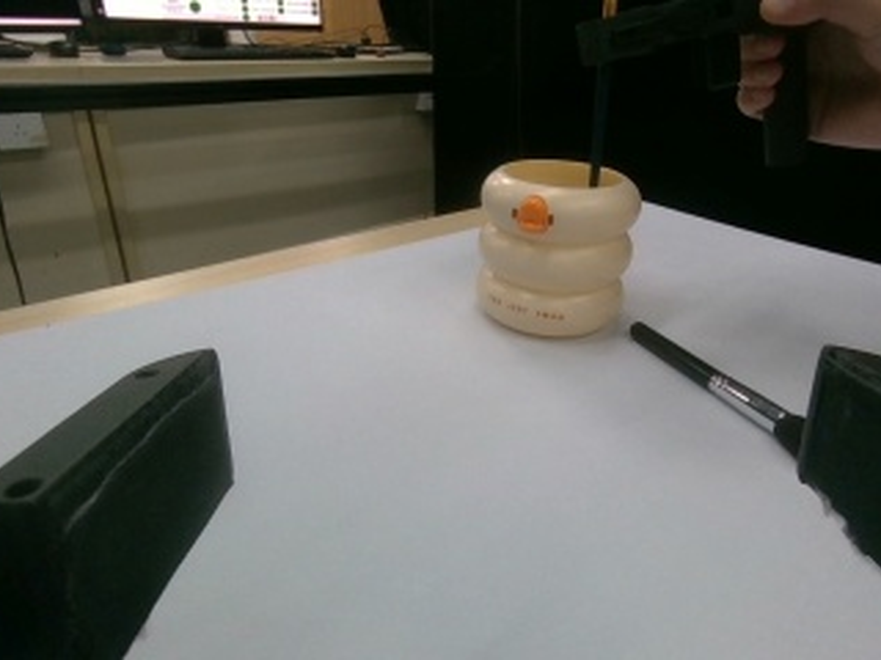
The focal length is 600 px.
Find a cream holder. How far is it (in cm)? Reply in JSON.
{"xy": [554, 237], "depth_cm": 35.6}
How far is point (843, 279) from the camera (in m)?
0.51
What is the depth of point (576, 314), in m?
0.38
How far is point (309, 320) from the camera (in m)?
0.41
